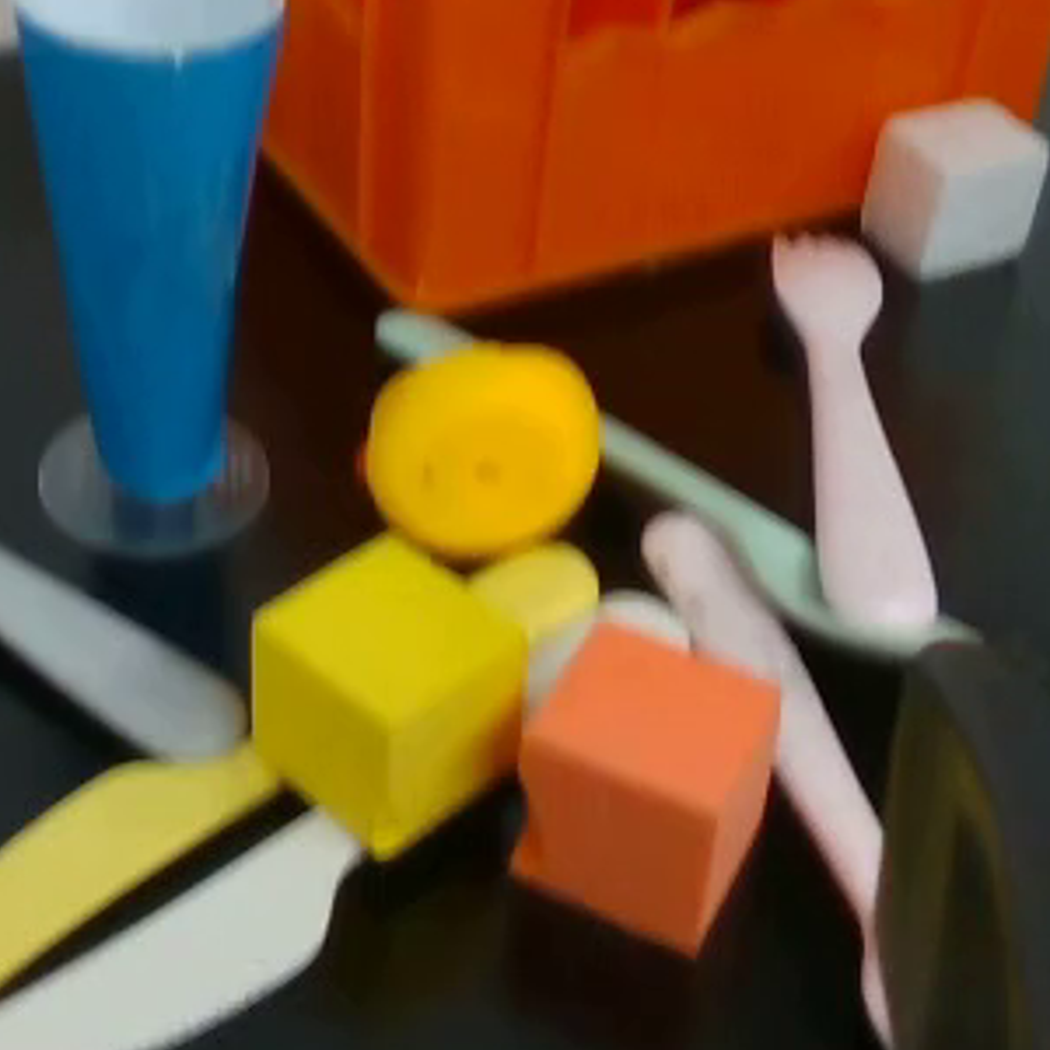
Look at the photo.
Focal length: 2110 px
1. Find the true width of the white cube near (960, 169).
0.042 m
